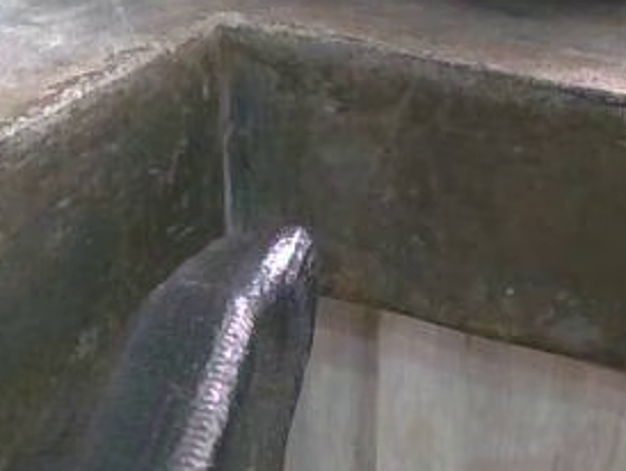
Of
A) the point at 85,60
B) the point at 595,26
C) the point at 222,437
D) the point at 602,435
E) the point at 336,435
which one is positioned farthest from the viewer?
the point at 336,435

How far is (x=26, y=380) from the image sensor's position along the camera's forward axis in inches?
8.04

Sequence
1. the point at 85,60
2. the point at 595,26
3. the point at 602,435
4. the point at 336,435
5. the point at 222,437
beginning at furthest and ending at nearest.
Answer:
the point at 336,435
the point at 602,435
the point at 595,26
the point at 85,60
the point at 222,437

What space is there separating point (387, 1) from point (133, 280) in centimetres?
10.2

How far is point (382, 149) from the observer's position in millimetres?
235

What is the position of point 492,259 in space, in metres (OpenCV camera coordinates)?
(0.047, 0.006, 0.238)

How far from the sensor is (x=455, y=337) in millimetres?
281

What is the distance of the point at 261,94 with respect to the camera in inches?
9.57

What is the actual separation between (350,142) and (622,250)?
0.074 metres

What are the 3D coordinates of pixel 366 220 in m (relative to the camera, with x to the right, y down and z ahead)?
(0.015, -0.004, 0.249)

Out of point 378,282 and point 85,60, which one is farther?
point 378,282

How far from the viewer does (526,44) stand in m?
0.228

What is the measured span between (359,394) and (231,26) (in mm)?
134

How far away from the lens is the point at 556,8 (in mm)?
254

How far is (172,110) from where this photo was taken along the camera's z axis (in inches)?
9.06

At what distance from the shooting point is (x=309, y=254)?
10.5cm

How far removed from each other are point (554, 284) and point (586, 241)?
16mm

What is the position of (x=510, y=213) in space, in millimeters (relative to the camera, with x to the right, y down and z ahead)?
(50, -5, 228)

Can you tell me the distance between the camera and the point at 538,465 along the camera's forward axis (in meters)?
0.299

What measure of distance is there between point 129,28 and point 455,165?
0.286 feet

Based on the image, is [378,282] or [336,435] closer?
[378,282]

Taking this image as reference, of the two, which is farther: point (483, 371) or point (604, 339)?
point (483, 371)

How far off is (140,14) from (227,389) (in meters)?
0.191
